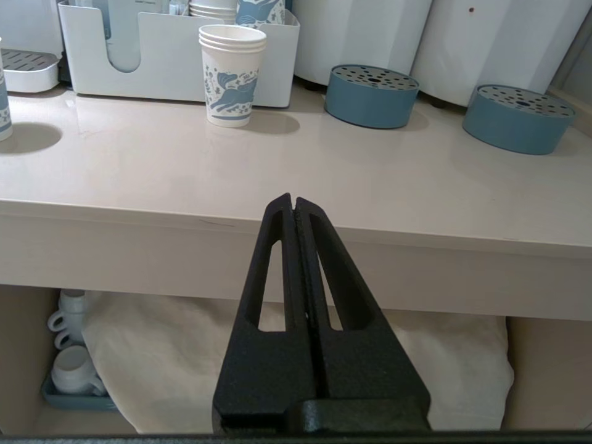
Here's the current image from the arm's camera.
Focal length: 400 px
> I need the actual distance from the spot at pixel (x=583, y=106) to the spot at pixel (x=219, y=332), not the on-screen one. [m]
0.661 meters
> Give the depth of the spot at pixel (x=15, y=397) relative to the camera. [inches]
21.9 inches
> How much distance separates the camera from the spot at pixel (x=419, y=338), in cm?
63.5 centimeters
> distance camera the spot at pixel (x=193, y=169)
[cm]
38.3 centimeters
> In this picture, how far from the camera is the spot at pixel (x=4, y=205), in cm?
30.3 centimeters
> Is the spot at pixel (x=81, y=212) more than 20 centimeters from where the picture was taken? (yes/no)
Yes
